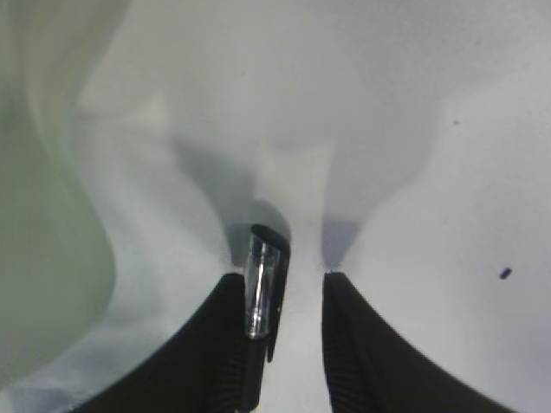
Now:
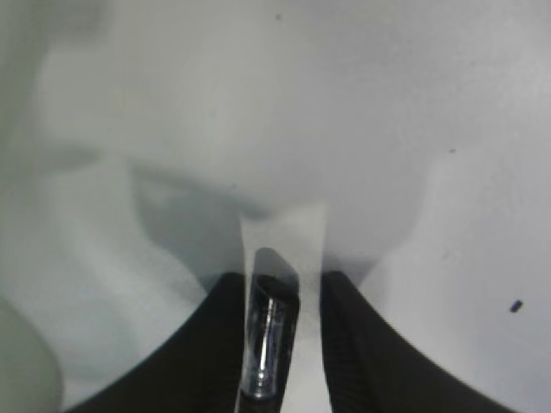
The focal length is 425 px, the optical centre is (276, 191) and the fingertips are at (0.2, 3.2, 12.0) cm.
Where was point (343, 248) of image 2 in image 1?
[338, 206]
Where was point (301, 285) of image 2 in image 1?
[294, 238]
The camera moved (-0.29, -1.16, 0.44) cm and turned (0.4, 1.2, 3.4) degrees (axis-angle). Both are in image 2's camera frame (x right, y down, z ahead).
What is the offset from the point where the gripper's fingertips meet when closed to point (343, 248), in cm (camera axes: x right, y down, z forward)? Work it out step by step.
Same point in image 1: (338, 206)
Lens distortion: small
Corrected for the turn = (338, 206) rotated by (-0.4, -1.2, -3.4) degrees = (330, 205)
Disparity in y = 205 − 248 = -43 px
Pixels from centre = 205 − 191 = 14 px
Depth = (focal length × move down − pixels from centre × move ahead) / disparity = (425 × (-1.16) − 14 × 0.44) / (-43) = (-493 − 6.16) / (-43) = -499.16 / (-43) = 11.6 cm
Right of the camera = (x − centre x) × depth / focal length = (343 − 276) × 11.6 / 425 = 1.8 cm
Down from the camera = (y − centre y) × depth / focal length = (248 − 191) × 11.6 / 425 = 1.6 cm
Offset = (right, down, depth) − fingertips = (1.8, 1.6, 11.6) − (0.2, 3.2, 12.0) = (1.6, -1.6, -0.4) cm
Between the fingers? maybe
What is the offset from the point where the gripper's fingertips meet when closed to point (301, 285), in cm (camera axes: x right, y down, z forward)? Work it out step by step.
Same point in image 1: (294, 238)
Lens distortion: small
Corrected for the turn = (294, 238) rotated by (-0.4, -1.2, -3.4) degrees = (288, 240)
Disparity in y = 240 − 285 = -45 px
Pixels from centre = 240 − 191 = 49 px
Depth = (focal length × move down − pixels from centre × move ahead) / disparity = (425 × (-1.16) − 49 × 0.44) / (-45) = (-493 − 21.56) / (-45) = -514.56 / (-45) = 11.4 cm
Right of the camera = (x − centre x) × depth / focal length = (301 − 276) × 11.4 / 425 = 0.7 cm
Down from the camera = (y − centre y) × depth / focal length = (285 − 191) × 11.4 / 425 = 2.5 cm
Offset = (right, down, depth) − fingertips = (0.7, 2.5, 11.4) − (0.2, 3.2, 12.0) = (0.5, -0.7, -0.6) cm
Between the fingers? yes
